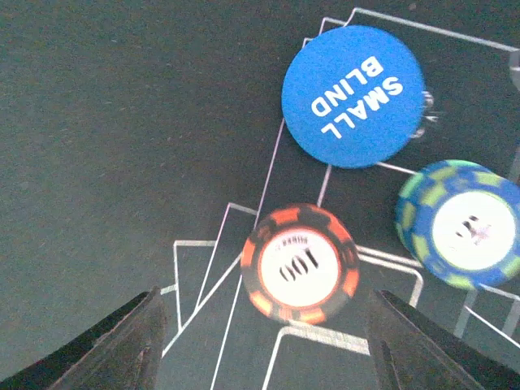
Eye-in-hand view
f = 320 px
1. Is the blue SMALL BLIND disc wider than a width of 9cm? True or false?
false
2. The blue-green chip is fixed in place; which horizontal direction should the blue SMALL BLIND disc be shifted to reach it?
right
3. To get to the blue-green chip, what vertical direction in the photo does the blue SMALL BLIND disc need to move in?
down
